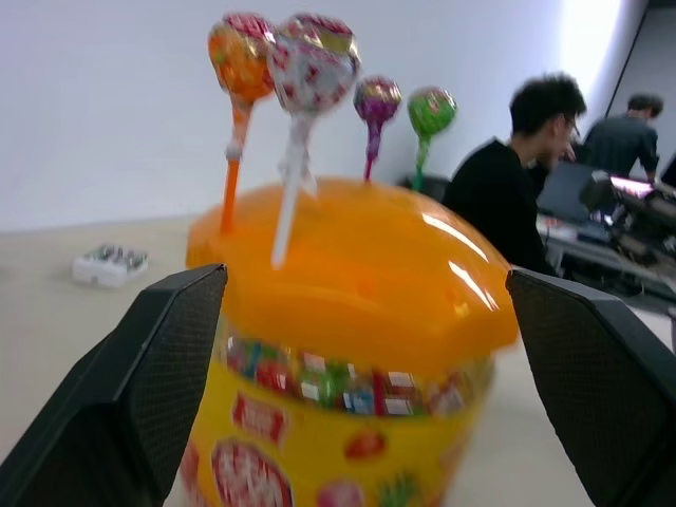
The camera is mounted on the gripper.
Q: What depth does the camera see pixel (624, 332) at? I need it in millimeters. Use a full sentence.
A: Pixel (624, 332) sits 67 millimeters from the camera.
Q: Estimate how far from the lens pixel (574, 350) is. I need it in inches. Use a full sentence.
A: The estimated depth of pixel (574, 350) from the camera is 3.0 inches.
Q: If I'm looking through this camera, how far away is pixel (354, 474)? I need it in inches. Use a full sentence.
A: Seen from the camera, pixel (354, 474) lies at a depth of 5.9 inches.
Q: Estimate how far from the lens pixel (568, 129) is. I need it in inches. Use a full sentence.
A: The estimated depth of pixel (568, 129) from the camera is 44.4 inches.
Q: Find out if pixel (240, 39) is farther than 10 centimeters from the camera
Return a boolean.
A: true
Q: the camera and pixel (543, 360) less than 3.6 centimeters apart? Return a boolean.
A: false
